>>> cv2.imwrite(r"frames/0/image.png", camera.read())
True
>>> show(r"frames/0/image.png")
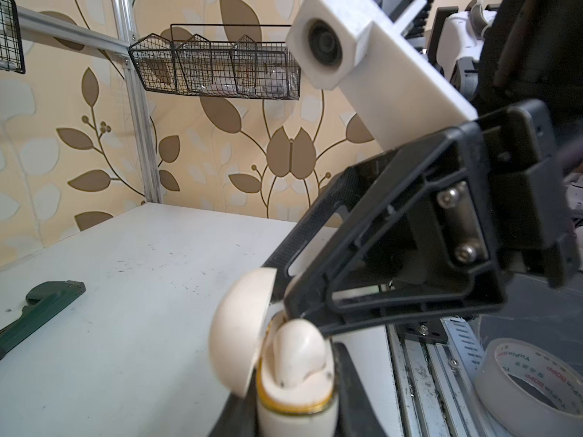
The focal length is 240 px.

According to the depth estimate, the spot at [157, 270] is 19 inches from the camera.
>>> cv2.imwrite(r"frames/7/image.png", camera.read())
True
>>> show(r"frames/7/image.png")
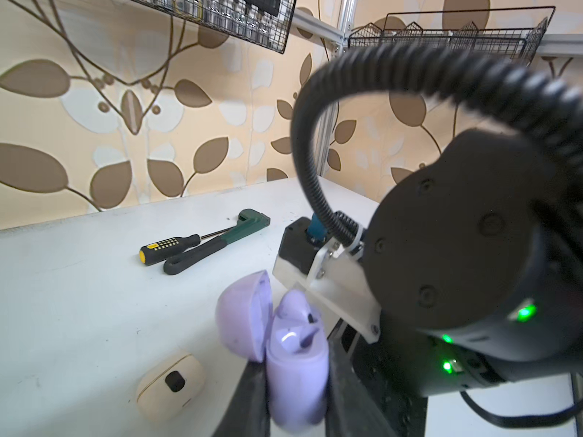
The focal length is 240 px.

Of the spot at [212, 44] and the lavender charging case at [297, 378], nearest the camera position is the lavender charging case at [297, 378].
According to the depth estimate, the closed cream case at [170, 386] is 9 inches from the camera.
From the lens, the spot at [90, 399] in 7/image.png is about 9 inches away.
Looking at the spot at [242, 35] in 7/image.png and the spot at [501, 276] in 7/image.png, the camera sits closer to the spot at [501, 276] in 7/image.png.
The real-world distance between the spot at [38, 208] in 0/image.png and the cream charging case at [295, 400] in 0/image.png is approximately 29 inches.
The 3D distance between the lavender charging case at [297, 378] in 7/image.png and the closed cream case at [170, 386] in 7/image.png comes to 8 inches.
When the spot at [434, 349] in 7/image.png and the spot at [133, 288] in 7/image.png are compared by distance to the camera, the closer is the spot at [434, 349] in 7/image.png.
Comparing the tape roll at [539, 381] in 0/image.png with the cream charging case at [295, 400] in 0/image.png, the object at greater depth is the tape roll.
